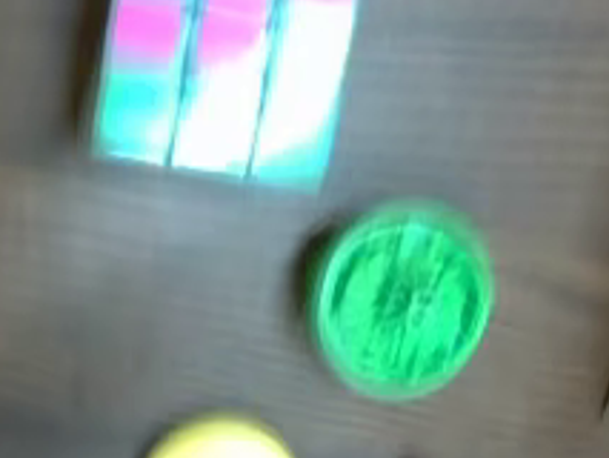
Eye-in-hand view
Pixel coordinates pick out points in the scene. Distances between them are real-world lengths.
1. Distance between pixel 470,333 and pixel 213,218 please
Roughly 3.2 inches in a straight line.
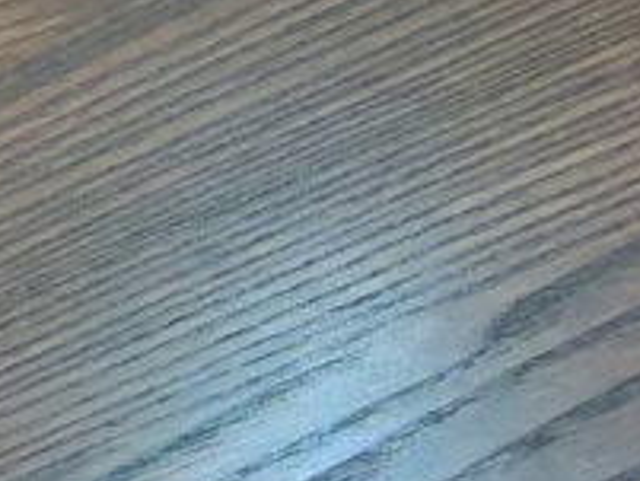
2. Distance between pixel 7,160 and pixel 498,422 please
Roughly 4.3 inches in a straight line.
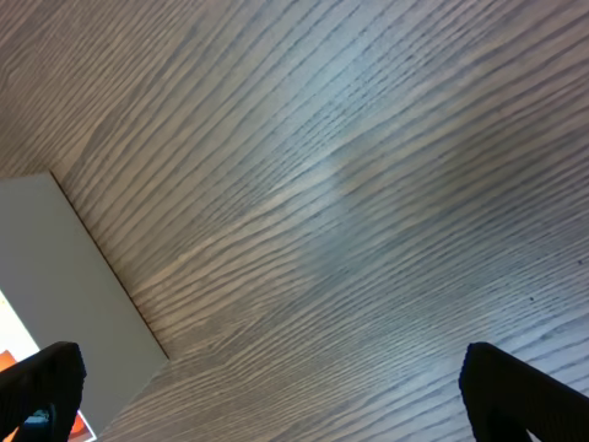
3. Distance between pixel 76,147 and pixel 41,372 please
Roughly 10.8 inches in a straight line.
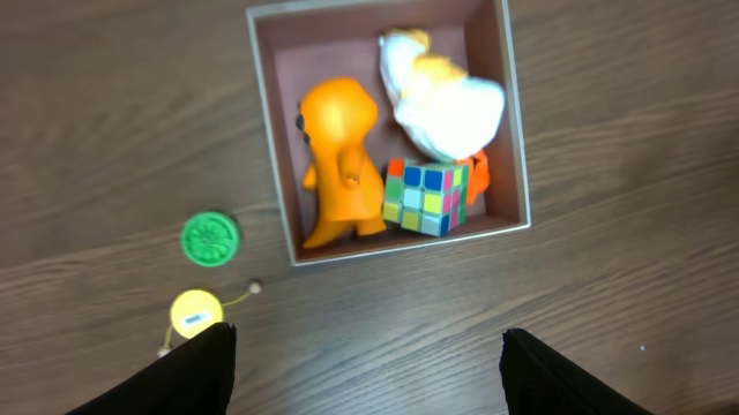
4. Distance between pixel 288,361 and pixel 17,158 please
Roughly 12.9 inches in a straight line.
